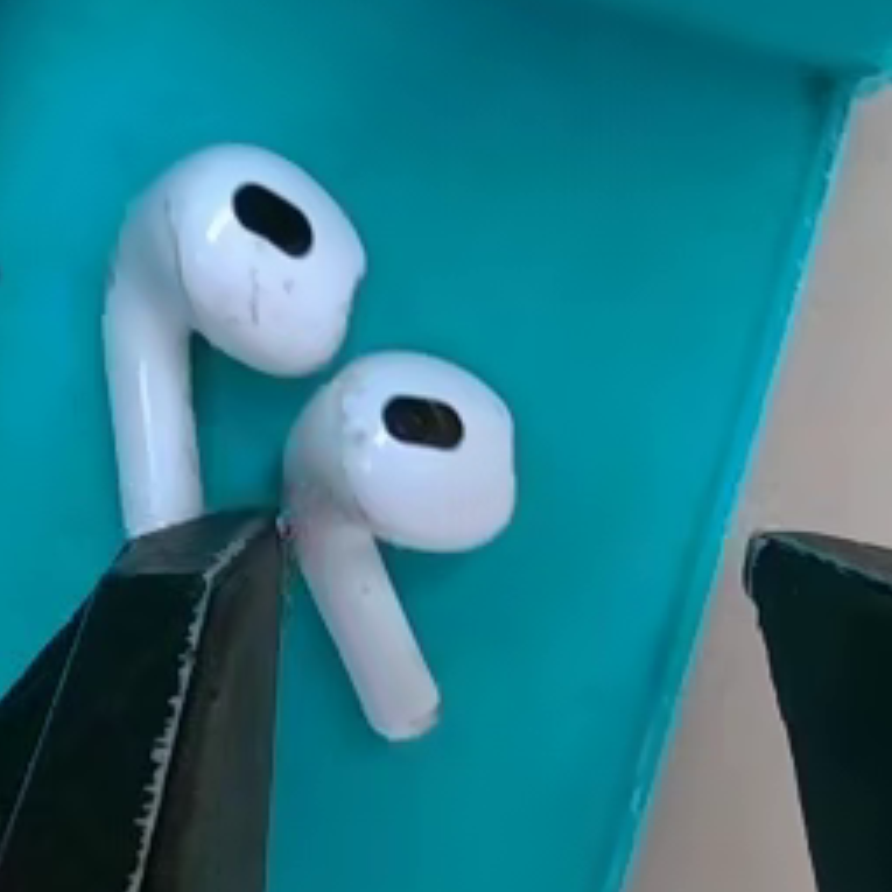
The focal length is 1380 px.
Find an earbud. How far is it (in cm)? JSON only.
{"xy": [239, 253], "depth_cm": 11.3}
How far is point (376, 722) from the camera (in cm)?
13.5
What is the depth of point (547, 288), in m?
0.134
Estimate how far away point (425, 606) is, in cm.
13.7
